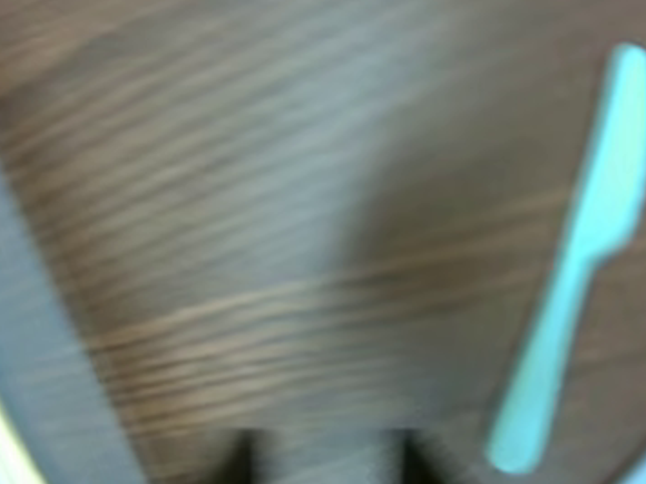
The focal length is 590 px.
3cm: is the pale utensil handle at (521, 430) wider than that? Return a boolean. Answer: False
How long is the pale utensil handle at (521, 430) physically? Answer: Around 9.7cm.
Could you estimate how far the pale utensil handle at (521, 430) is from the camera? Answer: Around 24.9cm.
